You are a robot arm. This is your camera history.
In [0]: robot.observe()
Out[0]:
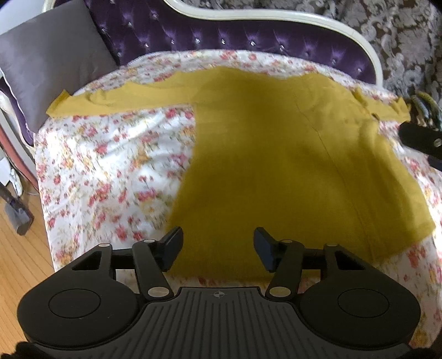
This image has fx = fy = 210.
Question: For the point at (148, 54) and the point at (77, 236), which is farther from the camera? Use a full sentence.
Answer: In terms of distance to the camera, between the point at (148, 54) and the point at (77, 236) the larger belongs to the point at (148, 54).

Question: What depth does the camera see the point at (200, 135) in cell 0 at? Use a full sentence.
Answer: The point at (200, 135) in cell 0 is at a depth of 29.9 centimeters.

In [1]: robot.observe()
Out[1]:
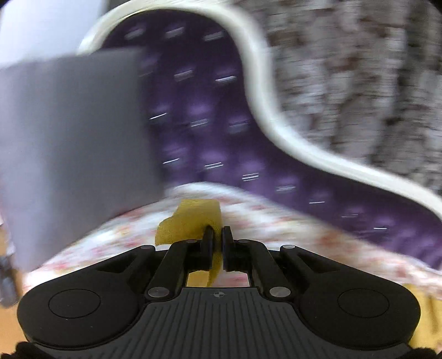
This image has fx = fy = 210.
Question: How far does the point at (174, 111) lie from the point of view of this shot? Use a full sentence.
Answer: The photo places the point at (174, 111) at a depth of 48.1 centimeters.

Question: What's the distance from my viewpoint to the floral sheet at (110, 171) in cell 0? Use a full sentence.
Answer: Relative to the camera, the floral sheet at (110, 171) in cell 0 sits at a depth of 31.0 centimeters.

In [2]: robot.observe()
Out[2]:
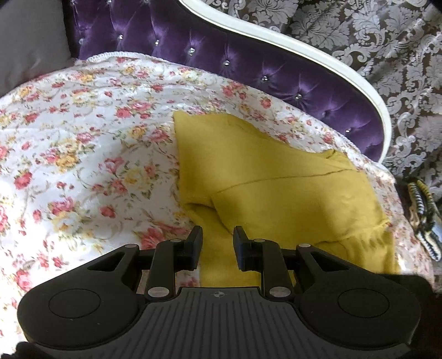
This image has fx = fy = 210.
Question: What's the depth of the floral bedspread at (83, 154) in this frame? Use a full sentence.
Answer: Measured from the camera, the floral bedspread at (83, 154) is 19.4 centimeters away.

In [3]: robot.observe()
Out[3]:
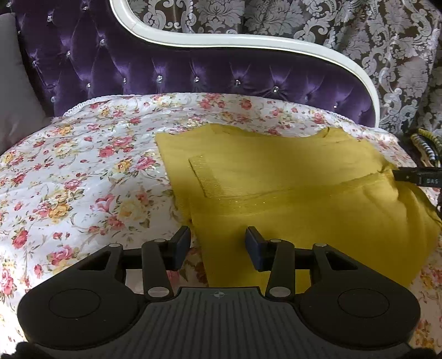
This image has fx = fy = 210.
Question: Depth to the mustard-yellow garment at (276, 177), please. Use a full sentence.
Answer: In this image, the depth of the mustard-yellow garment at (276, 177) is roughly 23.0 centimeters.

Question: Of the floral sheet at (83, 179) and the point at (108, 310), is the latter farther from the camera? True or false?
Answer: false

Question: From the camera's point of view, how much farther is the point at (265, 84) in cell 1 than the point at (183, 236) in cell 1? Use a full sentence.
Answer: The offset in depth of the point at (265, 84) in cell 1 relative to the point at (183, 236) in cell 1 is 31.3 centimeters.

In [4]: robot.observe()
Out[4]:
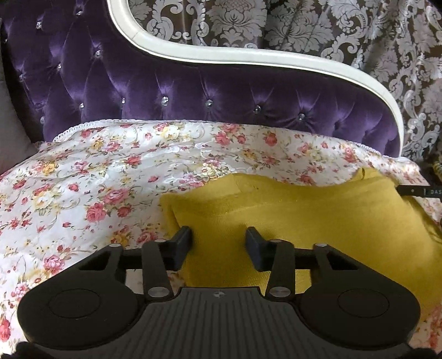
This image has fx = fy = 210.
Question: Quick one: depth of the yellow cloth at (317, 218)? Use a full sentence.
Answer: The distance from the camera to the yellow cloth at (317, 218) is 17.6 centimeters.

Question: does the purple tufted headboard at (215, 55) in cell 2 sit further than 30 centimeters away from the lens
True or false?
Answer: true

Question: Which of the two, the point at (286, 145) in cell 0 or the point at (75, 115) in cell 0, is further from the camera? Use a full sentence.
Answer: Of the point at (286, 145) in cell 0 and the point at (75, 115) in cell 0, the more distant from the viewpoint is the point at (75, 115) in cell 0.

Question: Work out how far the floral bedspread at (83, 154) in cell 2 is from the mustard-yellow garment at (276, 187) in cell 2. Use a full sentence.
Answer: The distance separating the floral bedspread at (83, 154) in cell 2 and the mustard-yellow garment at (276, 187) in cell 2 is roughly 23.7 centimeters.

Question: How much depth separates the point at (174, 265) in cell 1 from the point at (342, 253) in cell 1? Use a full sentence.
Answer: How much farther the point at (342, 253) in cell 1 is than the point at (174, 265) in cell 1 from the camera: 31.5 centimeters.

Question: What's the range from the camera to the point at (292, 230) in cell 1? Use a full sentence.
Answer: From the lens, the point at (292, 230) in cell 1 is about 43.8 centimeters away.

